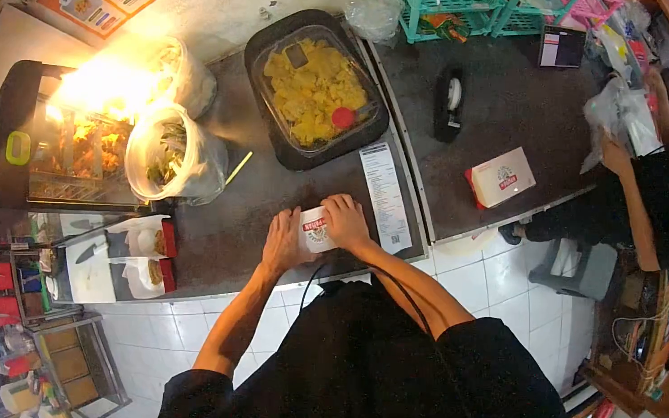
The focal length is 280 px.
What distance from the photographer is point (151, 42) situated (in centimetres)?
55.5

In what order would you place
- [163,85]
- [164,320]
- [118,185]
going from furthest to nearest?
[164,320] > [118,185] > [163,85]

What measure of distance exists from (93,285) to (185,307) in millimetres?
878

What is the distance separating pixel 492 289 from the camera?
137.4 centimetres

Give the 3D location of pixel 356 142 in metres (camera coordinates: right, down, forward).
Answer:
(0.059, -0.173, 0.710)

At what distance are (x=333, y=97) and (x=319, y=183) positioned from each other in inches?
9.41

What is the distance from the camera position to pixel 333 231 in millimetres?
630

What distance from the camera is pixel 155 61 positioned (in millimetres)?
580

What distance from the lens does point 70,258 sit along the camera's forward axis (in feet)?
2.967

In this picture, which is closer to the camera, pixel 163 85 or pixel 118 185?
pixel 163 85

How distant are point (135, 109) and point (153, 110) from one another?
72 mm

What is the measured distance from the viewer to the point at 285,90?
72.2 cm

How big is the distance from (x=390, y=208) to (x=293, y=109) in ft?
1.219

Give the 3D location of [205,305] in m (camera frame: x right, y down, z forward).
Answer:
(-0.850, 0.667, 1.635)

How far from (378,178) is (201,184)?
485 mm

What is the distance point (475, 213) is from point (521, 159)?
200 mm

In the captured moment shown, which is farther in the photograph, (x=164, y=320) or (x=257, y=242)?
(x=164, y=320)

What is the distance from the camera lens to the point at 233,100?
0.771m

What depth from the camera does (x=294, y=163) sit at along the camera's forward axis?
0.748m

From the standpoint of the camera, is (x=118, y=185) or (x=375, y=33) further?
(x=118, y=185)

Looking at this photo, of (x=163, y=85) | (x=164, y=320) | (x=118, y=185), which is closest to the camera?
(x=163, y=85)

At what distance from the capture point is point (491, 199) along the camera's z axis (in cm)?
60.8

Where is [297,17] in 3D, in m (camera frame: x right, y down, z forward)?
(-0.102, -0.595, 0.702)
